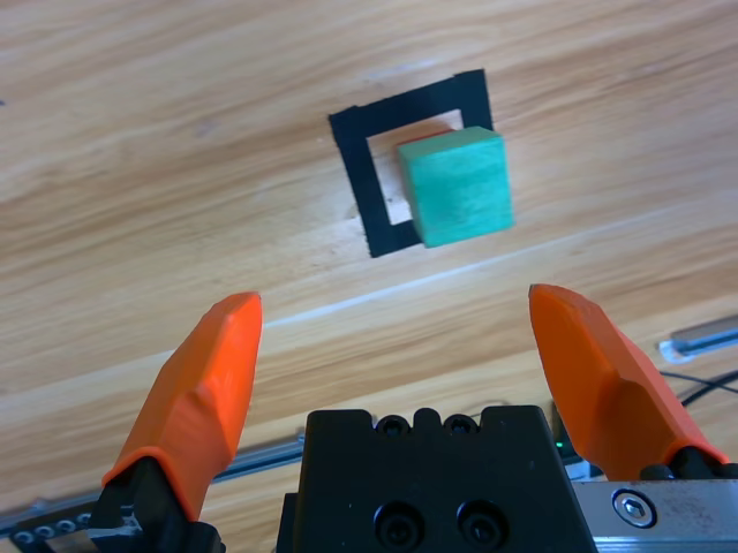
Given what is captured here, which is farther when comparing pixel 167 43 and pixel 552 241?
pixel 552 241

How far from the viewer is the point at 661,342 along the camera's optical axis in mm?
381

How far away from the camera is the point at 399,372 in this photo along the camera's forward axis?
0.38m

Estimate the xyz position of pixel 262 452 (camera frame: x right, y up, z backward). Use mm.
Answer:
(-91, -149, -391)

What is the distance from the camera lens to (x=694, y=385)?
403mm

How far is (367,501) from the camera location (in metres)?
0.07

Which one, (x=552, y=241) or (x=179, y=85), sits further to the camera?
(x=552, y=241)

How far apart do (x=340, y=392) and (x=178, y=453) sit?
0.30m

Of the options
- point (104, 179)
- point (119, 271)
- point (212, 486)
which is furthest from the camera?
point (212, 486)

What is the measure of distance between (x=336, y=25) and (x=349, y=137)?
0.214 feet

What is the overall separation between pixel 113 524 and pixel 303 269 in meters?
0.27

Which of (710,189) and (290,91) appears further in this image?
(710,189)

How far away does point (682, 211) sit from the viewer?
332 millimetres

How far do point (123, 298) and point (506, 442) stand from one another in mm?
329

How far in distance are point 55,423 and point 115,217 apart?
198 mm

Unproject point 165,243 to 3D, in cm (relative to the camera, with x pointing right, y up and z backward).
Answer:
(-14.2, 2.6, -31.7)

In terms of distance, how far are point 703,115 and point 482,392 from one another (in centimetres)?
26.0

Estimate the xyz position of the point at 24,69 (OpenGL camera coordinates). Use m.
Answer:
(-0.204, 0.126, -0.267)

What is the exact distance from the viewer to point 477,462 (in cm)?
7.1

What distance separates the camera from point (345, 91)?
284 millimetres

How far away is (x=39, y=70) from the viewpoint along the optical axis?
268 mm

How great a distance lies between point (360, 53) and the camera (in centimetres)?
27.5

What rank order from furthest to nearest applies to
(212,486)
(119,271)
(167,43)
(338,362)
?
1. (212,486)
2. (338,362)
3. (119,271)
4. (167,43)
